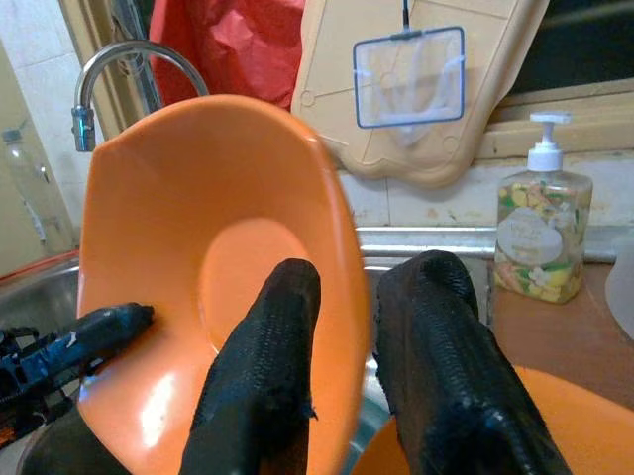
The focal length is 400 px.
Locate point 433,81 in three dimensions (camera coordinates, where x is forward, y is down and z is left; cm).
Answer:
(45.9, -17.7, -13.5)

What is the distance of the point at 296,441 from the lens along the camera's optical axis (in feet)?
0.20

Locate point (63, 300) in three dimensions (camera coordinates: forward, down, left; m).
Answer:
(0.705, 0.116, 0.446)

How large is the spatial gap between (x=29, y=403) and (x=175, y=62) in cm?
45.5

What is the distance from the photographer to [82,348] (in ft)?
0.76

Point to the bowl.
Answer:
[178, 248]

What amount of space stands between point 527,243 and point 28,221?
0.88 meters

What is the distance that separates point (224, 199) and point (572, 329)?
1.075 feet

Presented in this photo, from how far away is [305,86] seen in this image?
0.56 meters

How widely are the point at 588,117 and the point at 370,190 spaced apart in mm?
274

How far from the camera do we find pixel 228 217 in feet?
0.79

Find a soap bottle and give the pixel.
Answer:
(535, 232)

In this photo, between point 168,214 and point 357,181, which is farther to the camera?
point 357,181

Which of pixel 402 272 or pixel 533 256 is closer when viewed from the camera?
pixel 402 272

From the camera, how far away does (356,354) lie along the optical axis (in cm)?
13.0

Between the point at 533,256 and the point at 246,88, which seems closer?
the point at 533,256

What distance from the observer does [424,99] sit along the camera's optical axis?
1.536 ft

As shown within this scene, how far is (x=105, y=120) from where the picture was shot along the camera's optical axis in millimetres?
750

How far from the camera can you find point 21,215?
2.564ft
